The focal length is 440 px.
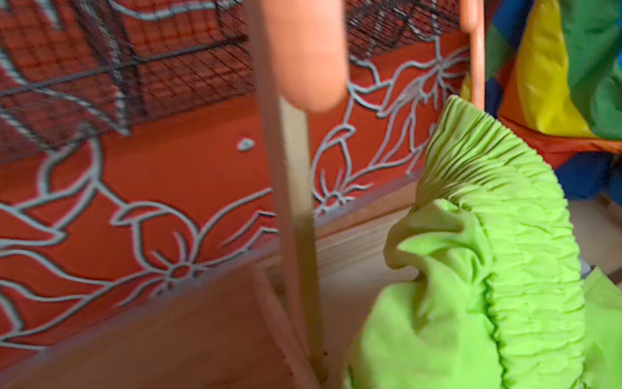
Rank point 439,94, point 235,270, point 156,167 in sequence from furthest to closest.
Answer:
point 439,94 → point 235,270 → point 156,167

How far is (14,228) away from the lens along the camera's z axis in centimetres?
45.6

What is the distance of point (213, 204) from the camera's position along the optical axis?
559 millimetres

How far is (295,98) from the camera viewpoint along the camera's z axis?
9.2 cm

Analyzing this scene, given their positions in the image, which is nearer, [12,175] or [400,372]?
[400,372]

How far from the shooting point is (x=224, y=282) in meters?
0.556

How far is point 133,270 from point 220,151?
0.540 ft

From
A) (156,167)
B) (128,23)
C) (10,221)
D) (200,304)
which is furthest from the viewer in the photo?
(200,304)

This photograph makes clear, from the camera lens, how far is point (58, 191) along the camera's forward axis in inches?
18.17

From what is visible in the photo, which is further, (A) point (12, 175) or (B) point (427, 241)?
(A) point (12, 175)

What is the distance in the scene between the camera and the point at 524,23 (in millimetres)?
524

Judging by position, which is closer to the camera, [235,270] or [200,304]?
[200,304]

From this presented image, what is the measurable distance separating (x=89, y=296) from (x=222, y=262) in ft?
0.499

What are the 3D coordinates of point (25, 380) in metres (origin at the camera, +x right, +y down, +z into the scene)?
(-0.284, 0.180, 0.479)

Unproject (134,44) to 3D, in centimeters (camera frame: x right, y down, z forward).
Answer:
(-14.7, -11.7, 43.3)

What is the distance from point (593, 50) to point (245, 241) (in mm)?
470

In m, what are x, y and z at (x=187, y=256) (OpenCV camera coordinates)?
(-0.147, 0.076, 0.572)

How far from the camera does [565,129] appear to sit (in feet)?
1.649

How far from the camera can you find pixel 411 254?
0.403ft

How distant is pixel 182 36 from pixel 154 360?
0.306m

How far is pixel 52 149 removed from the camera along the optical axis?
1.454 feet

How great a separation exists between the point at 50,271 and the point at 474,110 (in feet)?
1.557
